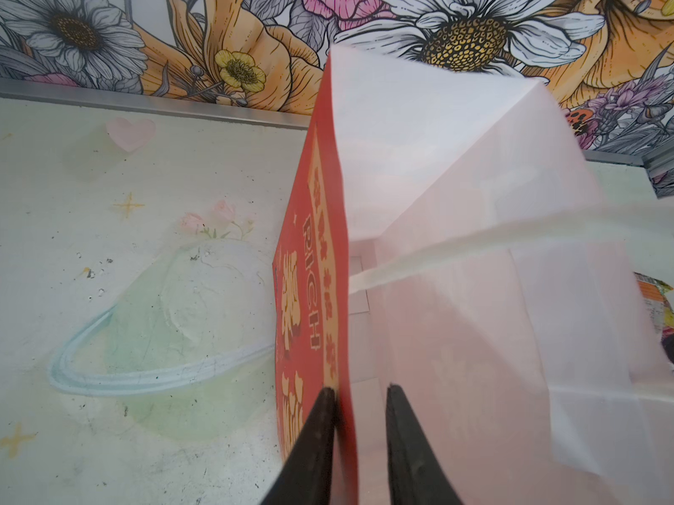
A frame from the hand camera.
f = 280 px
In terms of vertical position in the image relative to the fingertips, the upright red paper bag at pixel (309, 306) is further up.
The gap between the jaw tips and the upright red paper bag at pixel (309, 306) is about 40 millimetres.
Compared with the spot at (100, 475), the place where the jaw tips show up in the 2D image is higher.
